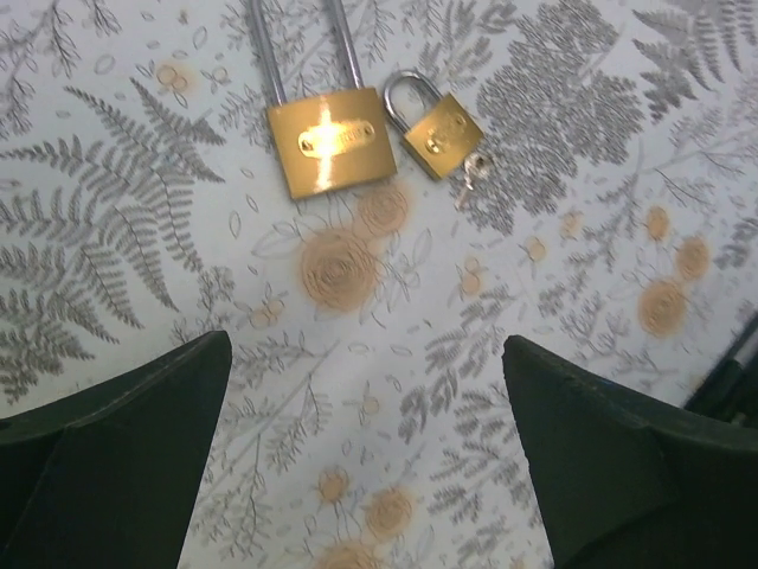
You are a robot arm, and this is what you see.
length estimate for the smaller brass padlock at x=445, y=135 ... 59 millimetres
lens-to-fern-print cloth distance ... 257 millimetres
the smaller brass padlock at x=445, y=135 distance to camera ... 246 millimetres
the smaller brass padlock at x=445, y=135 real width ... 36 millimetres
